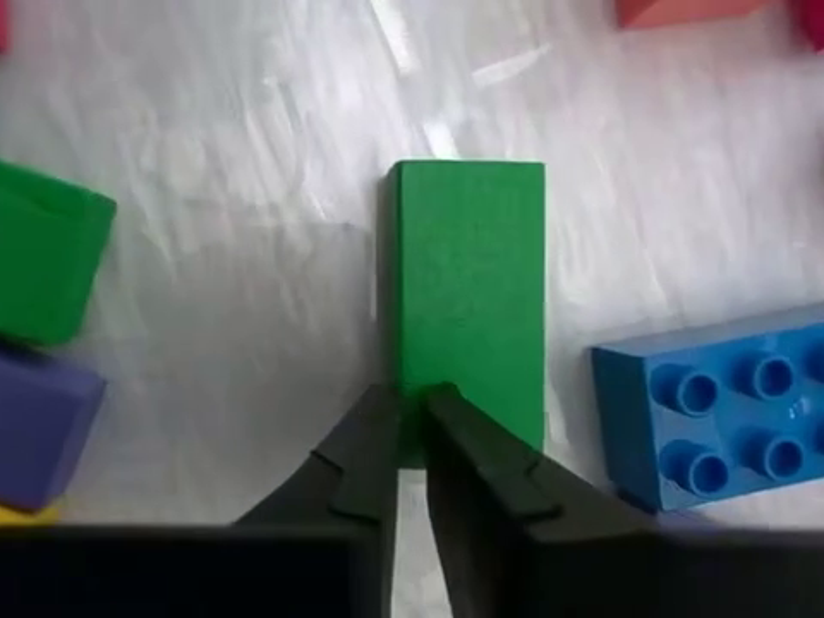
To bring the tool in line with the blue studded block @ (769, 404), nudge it right.
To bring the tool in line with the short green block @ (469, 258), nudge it right.
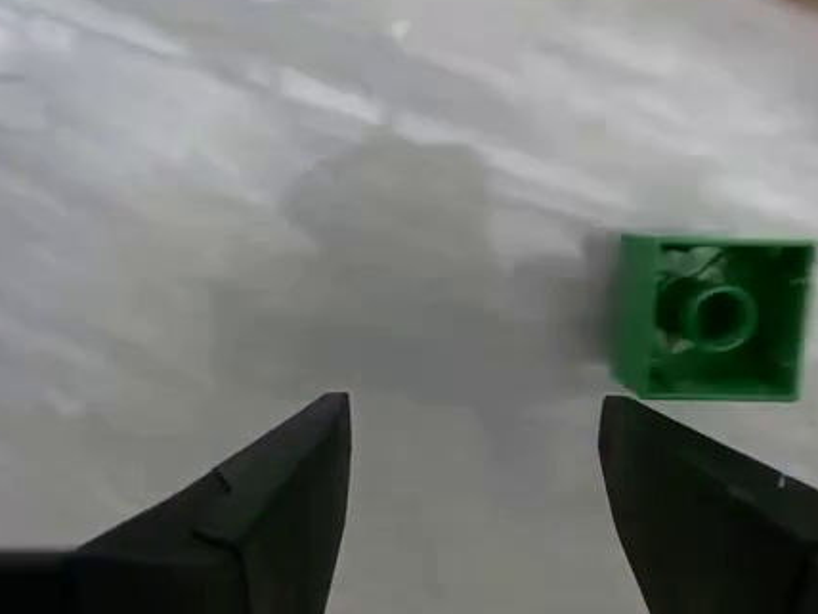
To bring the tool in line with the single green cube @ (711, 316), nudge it right.
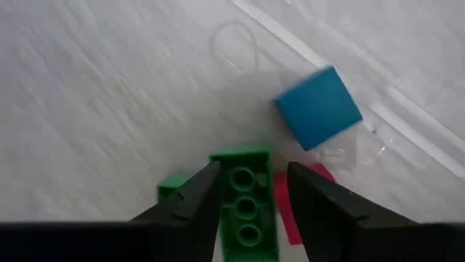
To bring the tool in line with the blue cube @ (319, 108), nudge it right.
